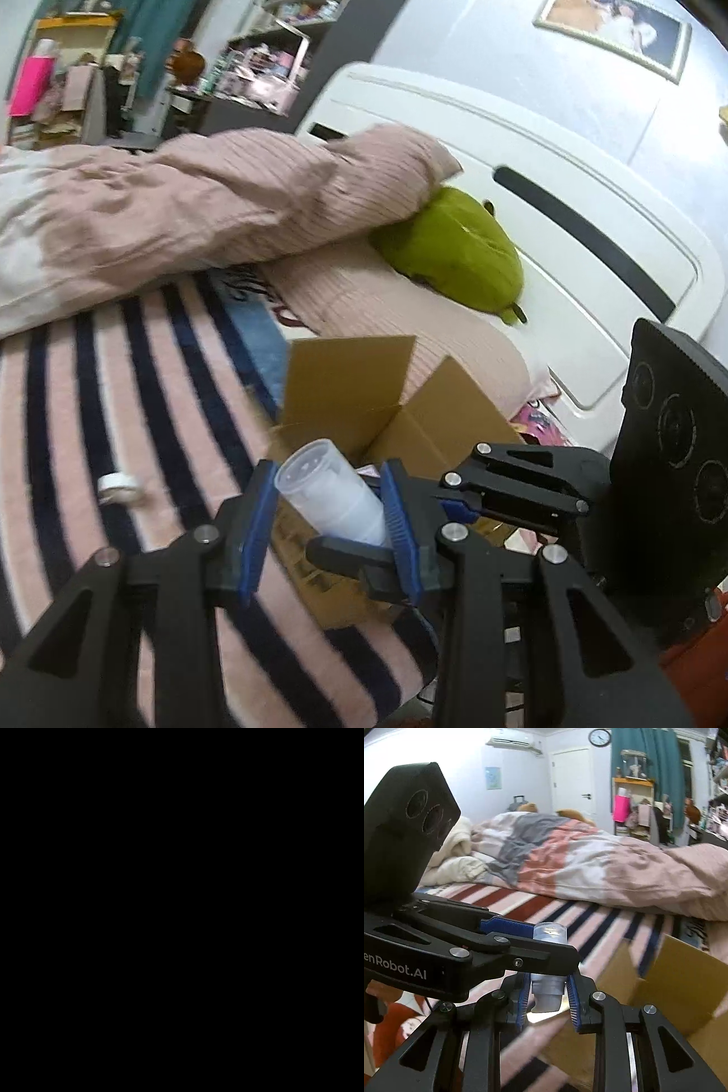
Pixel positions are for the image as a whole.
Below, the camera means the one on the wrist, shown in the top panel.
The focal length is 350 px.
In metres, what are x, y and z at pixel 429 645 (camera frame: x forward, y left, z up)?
(0.253, -0.075, -0.277)

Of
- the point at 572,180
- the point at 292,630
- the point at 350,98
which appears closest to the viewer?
the point at 292,630

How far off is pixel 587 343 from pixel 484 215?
34.3 cm

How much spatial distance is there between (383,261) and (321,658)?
672mm

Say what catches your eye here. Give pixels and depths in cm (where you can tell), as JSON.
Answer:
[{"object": "cardboard box", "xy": [419, 414], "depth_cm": 31.7}, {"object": "clear bottle", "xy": [331, 498]}]

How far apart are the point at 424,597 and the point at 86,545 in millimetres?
280

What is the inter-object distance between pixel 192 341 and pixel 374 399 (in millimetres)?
263

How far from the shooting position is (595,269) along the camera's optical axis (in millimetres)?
595

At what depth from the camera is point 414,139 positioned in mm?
520

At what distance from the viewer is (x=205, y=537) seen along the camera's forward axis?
7.1cm

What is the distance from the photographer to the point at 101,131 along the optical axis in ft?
3.236

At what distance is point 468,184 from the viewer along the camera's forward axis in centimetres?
76.8

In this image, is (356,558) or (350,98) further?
(350,98)

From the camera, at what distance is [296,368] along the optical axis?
23.2 cm

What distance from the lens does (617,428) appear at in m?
0.573

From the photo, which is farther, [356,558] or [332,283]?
[332,283]

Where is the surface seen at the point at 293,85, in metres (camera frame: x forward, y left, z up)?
(1.083, 0.255, 1.190)

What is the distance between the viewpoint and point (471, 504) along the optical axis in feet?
0.398
